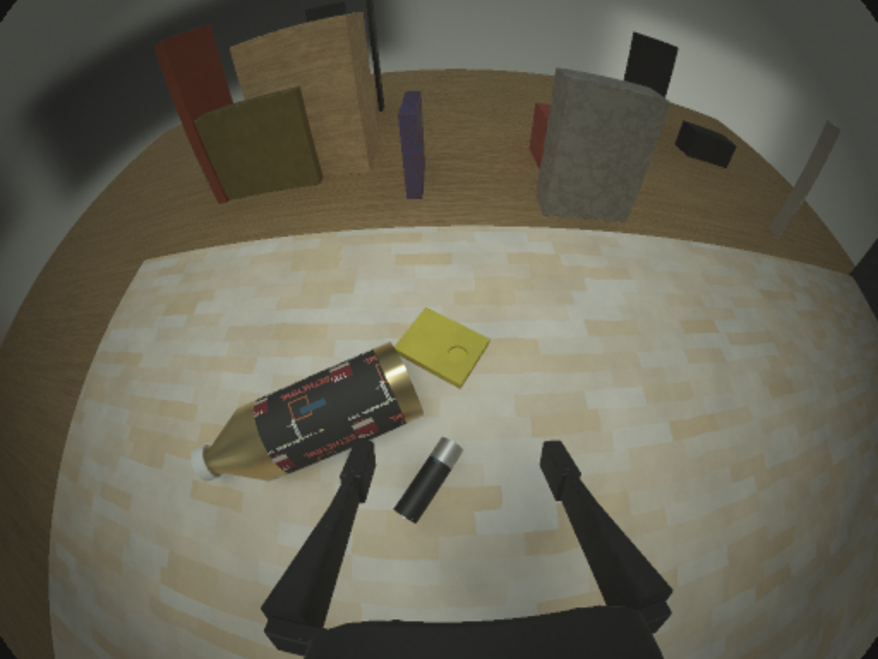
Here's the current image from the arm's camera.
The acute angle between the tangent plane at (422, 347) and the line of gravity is 90 degrees.
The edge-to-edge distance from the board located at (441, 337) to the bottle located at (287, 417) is 14 mm.
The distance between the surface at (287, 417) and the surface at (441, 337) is 157 mm.
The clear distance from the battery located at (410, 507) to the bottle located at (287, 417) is 22 mm.
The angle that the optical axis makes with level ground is 56 degrees.
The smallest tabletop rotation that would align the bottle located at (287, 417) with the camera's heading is 66 degrees.
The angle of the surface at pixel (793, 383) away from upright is 90 degrees.
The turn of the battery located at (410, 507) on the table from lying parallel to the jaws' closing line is 59 degrees.
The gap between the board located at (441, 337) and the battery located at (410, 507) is 50 mm.
